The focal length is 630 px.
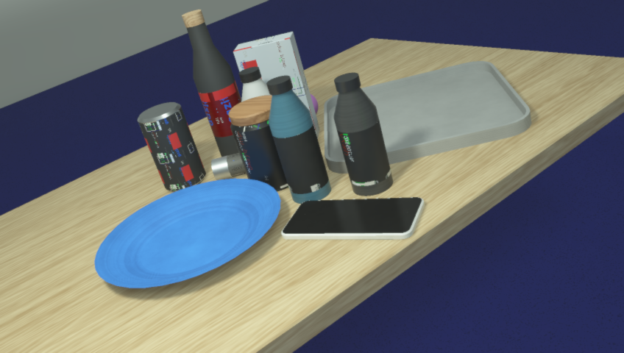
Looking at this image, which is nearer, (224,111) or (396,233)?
(396,233)

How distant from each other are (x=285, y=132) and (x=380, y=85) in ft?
1.20

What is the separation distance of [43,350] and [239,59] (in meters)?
0.48

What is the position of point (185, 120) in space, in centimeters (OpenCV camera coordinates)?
(-18.7, -8.3, 93.0)

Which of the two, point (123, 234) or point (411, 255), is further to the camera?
point (123, 234)

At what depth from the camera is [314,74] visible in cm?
129.7

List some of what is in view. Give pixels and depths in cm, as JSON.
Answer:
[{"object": "bottle", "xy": [296, 143], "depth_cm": 77.6}, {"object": "tray", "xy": [437, 112], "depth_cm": 95.6}, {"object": "phone", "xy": [355, 219], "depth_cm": 73.4}]

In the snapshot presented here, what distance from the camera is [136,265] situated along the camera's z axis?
2.546ft

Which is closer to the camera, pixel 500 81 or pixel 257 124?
pixel 257 124

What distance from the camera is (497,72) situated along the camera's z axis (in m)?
1.00

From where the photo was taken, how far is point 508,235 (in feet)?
5.66

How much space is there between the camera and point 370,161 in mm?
769

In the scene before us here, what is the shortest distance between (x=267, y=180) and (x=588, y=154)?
1467mm

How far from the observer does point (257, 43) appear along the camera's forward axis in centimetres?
94.7

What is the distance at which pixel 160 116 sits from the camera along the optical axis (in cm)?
89.8

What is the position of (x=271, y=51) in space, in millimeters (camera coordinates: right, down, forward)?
(-59, -184, 936)

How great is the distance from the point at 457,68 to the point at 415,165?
1.034 ft

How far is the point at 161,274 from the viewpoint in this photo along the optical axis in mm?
742
